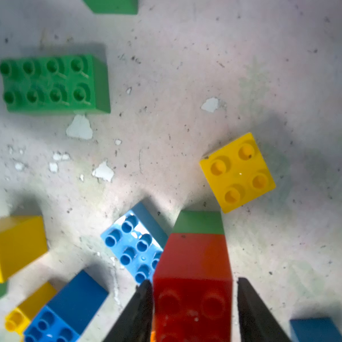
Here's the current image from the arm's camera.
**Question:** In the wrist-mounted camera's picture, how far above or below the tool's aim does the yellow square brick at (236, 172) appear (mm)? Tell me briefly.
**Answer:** Looks like 43mm up.

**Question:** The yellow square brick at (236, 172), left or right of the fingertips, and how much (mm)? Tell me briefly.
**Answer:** About 25mm right.

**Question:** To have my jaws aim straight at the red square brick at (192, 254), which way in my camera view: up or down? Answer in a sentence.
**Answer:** Shift up, then it points at the red square brick at (192, 254).

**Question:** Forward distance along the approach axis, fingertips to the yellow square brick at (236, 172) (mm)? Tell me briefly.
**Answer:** 33mm more.

